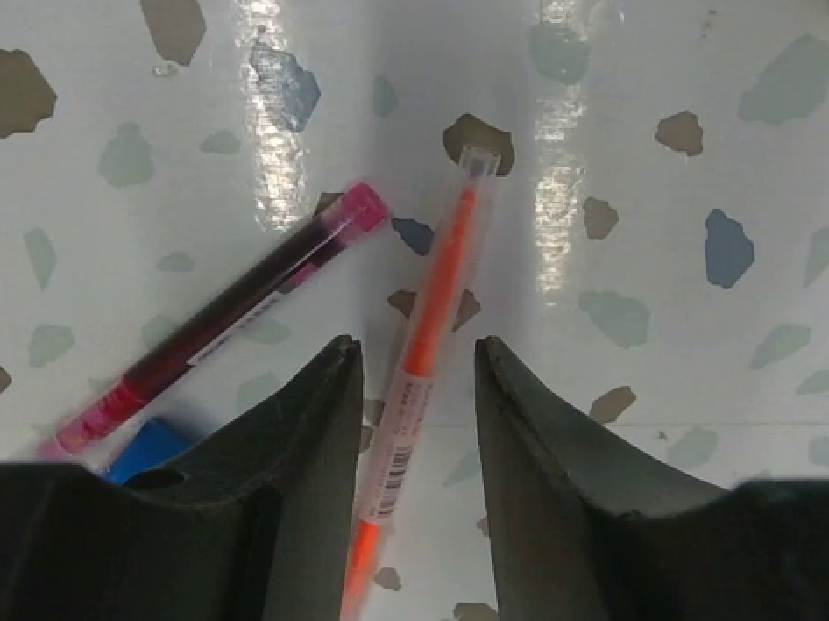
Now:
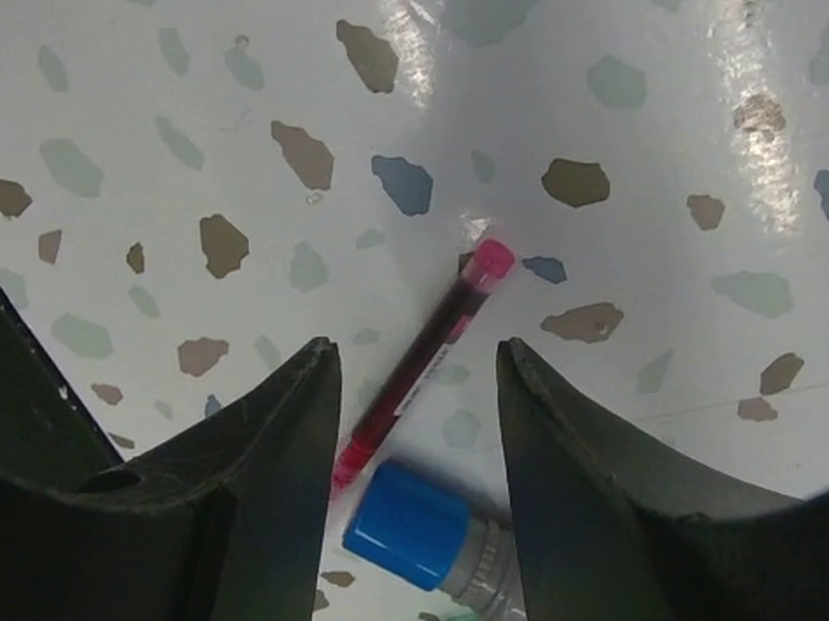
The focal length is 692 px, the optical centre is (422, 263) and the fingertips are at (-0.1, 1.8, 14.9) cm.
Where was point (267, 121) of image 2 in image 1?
out of view
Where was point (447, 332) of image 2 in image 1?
[282, 279]
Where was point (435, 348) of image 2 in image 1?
[261, 295]
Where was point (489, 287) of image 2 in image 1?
[348, 239]
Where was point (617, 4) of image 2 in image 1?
out of view
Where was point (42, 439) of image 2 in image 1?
out of view
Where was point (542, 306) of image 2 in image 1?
[397, 276]
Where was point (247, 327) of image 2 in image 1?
[20, 211]
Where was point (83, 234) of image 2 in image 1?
out of view
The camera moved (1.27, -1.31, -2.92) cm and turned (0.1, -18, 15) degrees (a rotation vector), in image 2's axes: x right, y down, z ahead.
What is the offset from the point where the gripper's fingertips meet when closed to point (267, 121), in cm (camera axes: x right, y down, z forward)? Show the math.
In image 1: out of view, so can't triangulate
Estimated depth ≈ 17.3 cm
Right of the camera = (x − centre x) × depth / focal length = (267 − 422) × 17.3 / 692 = -3.9 cm
Down from the camera = (y − centre y) × depth / focal length = (121 − 263) × 17.3 / 692 = -3.5 cm
From the fingertips = (right, down, depth) − fingertips = (-3.9, -3.5, 17.3) − (-0.1, 1.8, 14.9) = (-3.8, -5.3, 2.4) cm
Is that point where the fingertips would close? no
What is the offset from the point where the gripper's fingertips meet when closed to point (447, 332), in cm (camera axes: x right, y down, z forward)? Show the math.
In image 1: (282, 279)
Lens distortion: small
Corrected for the turn = (282, 279) rotated by (-0.1, 18, -15) degrees = (508, 287)
Shift in x = 508 − 447 = 61 px
Pixels from centre = 508 − 422 = 86 px
Depth = (focal length × move right − pixels from centre × move ahead) / shift = (692 × 1.27 − 86 × (-2.92)) / 61 = (878.84 − (-251.12)) / 61 = 1129.96 / 61 = 18.5 cm
Right of the camera = (x − centre x) × depth / focal length = (447 − 422) × 18.5 / 692 = 0.7 cm
Down from the camera = (y − centre y) × depth / focal length = (332 − 263) × 18.5 / 692 = 1.8 cm
From the fingertips = (right, down, depth) − fingertips = (0.7, 1.8, 18.5) − (-0.1, 1.8, 14.9) = (0.8, 0.0, 3.6) cm
Is that point where the fingertips would close? no
